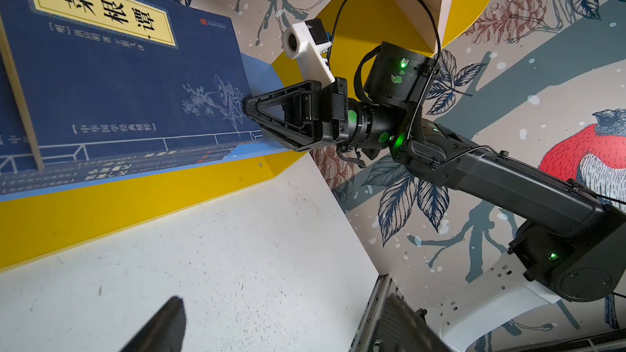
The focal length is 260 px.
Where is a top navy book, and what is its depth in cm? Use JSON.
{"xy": [124, 64], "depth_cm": 18.1}
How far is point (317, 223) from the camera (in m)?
0.658
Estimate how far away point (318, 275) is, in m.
0.546
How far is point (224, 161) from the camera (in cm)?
29.2
